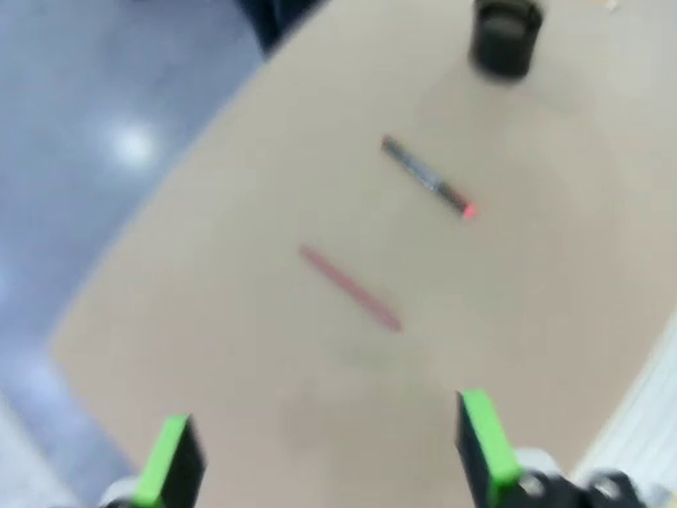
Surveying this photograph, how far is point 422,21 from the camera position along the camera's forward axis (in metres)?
0.59

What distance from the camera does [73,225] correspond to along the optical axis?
171.6cm

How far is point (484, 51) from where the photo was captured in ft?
1.66

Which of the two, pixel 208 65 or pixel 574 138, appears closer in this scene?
pixel 574 138

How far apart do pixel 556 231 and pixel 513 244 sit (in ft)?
0.18

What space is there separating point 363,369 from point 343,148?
0.839 ft

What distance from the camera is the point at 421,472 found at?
0.45m

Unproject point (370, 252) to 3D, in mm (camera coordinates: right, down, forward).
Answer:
(35, -2, 515)

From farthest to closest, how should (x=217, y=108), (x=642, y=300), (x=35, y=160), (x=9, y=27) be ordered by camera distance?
(x=9, y=27), (x=35, y=160), (x=217, y=108), (x=642, y=300)

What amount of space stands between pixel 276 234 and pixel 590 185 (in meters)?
0.37

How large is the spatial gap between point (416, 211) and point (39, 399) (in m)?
1.77

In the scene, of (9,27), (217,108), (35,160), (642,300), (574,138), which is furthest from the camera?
(9,27)

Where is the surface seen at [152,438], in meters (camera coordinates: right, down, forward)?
(-0.220, 0.217, 0.500)

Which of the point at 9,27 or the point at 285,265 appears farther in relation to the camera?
the point at 9,27

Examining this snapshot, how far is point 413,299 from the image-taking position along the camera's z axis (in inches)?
19.48

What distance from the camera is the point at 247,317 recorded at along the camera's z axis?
51.8 cm

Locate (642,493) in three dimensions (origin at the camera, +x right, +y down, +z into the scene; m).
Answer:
(0.436, 0.327, 0.509)

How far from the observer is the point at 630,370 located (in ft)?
1.43

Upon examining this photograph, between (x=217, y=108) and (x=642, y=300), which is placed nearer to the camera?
(x=642, y=300)

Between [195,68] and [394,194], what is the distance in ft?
5.20

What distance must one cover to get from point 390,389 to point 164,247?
319mm

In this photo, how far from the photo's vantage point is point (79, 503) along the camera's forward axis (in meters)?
1.45

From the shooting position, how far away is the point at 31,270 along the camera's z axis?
1705 mm
